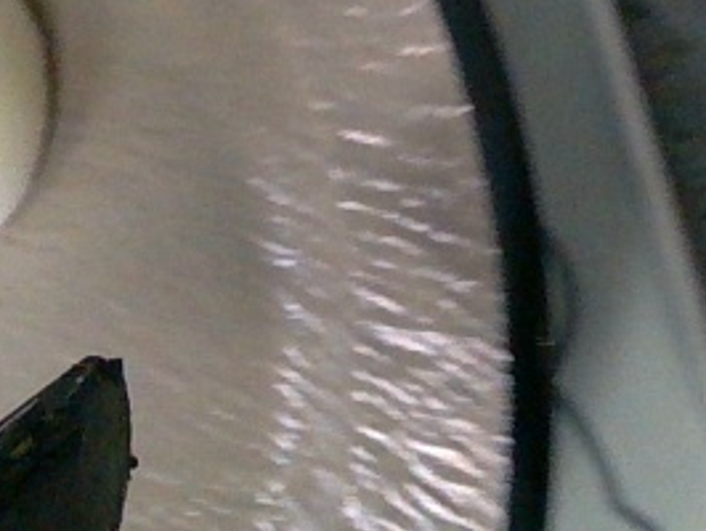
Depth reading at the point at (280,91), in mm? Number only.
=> 172
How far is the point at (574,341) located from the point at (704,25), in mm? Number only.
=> 51
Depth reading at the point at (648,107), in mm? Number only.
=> 155
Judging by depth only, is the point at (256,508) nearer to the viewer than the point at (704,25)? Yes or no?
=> No
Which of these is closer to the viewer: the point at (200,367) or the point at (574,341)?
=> point at (574,341)
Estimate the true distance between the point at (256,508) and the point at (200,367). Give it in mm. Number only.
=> 25
